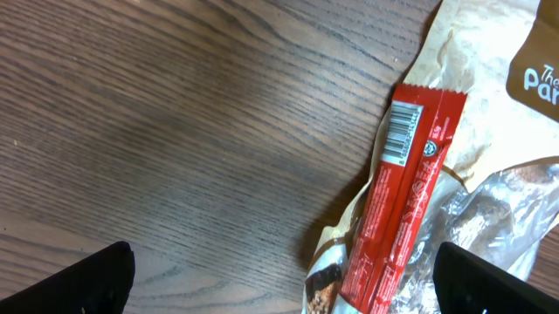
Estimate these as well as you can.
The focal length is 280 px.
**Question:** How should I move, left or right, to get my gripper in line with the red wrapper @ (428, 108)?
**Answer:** right

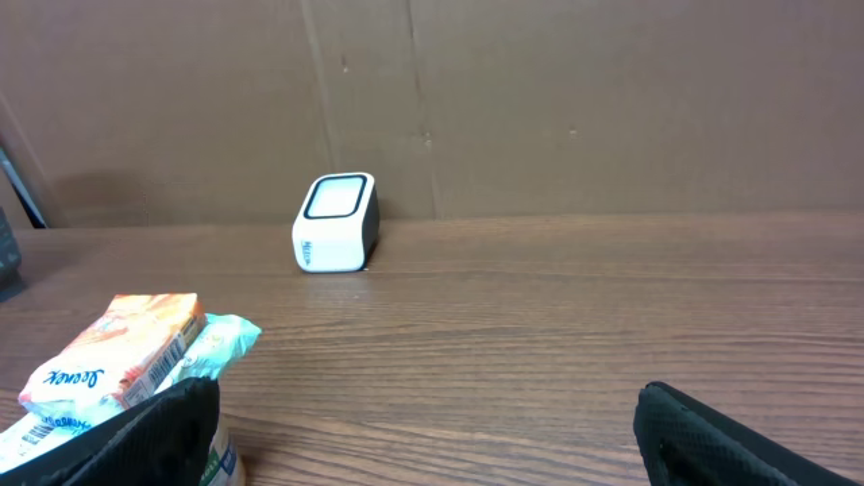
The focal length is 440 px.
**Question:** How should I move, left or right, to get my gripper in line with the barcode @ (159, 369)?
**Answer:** left

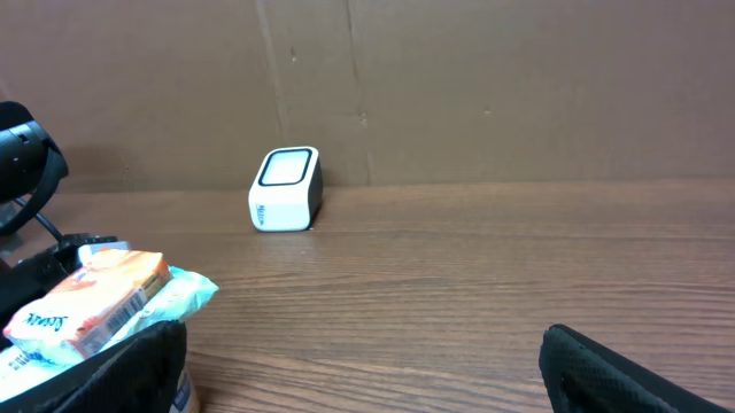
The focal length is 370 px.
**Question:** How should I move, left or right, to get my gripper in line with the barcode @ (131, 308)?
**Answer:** left

